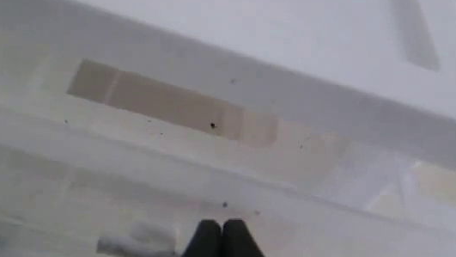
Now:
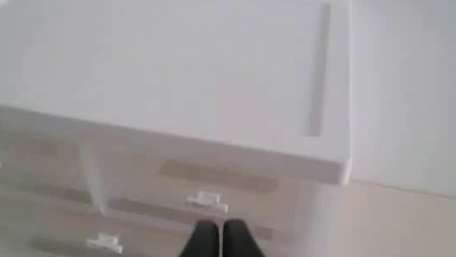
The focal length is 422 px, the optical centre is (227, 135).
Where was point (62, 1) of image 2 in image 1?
out of view
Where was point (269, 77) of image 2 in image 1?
out of view
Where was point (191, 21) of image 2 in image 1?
out of view
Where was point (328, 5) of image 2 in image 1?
out of view
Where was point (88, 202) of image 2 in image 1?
out of view
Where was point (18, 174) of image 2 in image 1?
out of view
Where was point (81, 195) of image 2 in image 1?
out of view
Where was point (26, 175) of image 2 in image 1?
out of view
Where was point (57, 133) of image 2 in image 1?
out of view
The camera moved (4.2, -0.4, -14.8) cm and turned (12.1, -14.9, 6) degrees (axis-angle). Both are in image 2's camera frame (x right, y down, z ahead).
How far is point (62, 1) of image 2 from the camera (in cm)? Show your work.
Same point in image 1: out of view, so can't triangulate
Estimated depth: about 43.1 cm
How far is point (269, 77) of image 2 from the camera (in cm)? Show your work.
Same point in image 1: out of view, so can't triangulate
Estimated depth: about 32.6 cm
